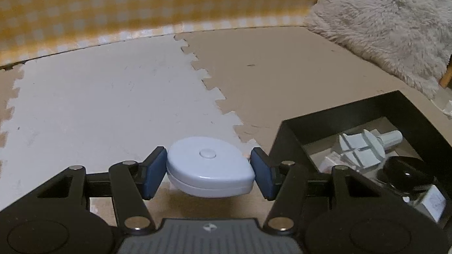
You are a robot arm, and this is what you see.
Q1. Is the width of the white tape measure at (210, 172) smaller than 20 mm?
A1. no

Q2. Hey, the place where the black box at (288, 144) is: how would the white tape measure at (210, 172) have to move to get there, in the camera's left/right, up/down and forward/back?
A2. right: 60 mm, then up: 4 mm, then forward: 48 mm

